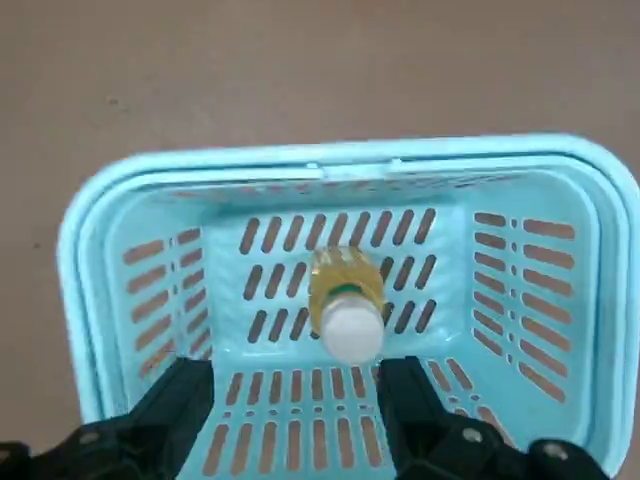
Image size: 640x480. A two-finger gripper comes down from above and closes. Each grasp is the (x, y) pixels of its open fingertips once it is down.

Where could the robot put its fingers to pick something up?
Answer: [[303, 326], [389, 297]]

